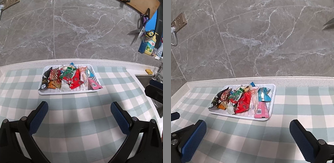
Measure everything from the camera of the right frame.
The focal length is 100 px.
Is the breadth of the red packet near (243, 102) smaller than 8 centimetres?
yes
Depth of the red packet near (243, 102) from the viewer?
37.0 centimetres
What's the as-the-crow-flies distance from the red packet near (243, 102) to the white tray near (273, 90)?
14.3 centimetres
